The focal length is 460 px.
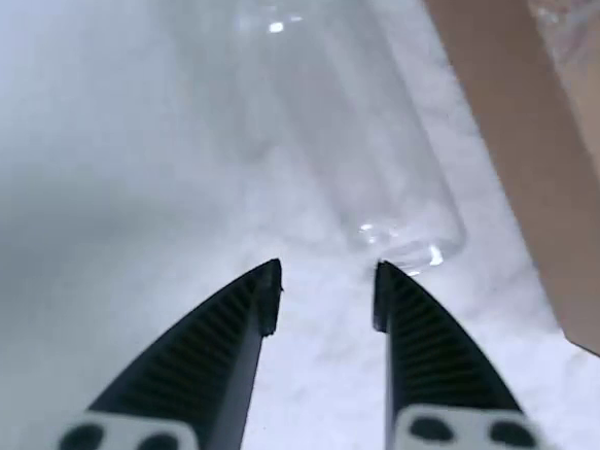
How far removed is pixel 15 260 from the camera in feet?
0.536

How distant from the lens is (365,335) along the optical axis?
17.9cm

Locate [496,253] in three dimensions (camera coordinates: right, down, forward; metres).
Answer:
(0.079, 0.012, 0.183)

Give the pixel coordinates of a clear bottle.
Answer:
[329,126]

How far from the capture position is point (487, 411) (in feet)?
0.264

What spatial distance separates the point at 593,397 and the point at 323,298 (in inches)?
4.96

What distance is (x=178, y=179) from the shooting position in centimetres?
16.6

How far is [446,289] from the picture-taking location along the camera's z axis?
0.182 metres

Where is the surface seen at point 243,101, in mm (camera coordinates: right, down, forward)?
(-20, -44, 167)

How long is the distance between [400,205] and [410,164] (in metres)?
0.016

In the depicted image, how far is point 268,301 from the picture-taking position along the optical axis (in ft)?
0.392

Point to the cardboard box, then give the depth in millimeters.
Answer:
(503, 137), 158 millimeters

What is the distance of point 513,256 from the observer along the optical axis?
7.26 inches

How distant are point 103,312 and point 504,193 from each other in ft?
0.511

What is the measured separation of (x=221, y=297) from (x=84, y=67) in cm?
10.0

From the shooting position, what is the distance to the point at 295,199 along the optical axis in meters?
0.172
